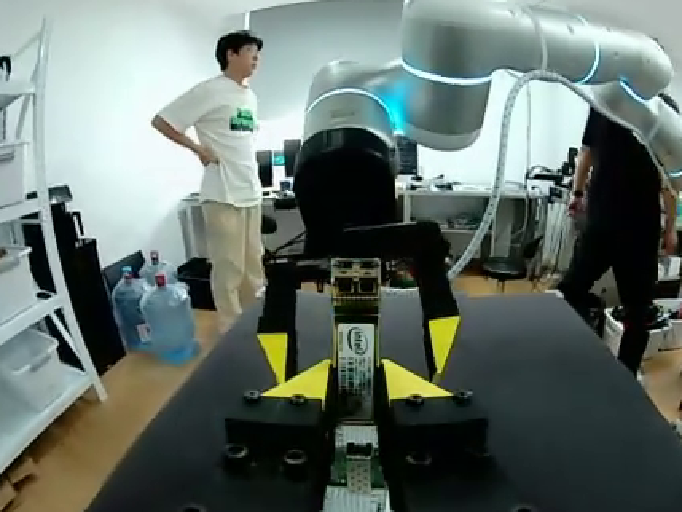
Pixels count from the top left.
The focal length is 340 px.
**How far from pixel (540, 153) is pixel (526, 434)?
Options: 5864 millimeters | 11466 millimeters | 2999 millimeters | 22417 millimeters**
2999 millimeters

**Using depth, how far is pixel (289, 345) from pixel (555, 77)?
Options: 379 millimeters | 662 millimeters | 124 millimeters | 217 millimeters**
379 millimeters

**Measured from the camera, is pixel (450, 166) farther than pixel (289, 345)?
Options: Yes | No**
Yes

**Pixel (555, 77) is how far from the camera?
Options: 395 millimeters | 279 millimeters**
279 millimeters

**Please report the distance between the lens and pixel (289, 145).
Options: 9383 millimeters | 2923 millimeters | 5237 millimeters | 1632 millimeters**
2923 millimeters

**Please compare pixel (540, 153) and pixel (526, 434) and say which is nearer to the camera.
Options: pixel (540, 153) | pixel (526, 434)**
pixel (526, 434)

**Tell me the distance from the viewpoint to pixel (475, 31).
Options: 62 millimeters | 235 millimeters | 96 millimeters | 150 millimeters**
235 millimeters

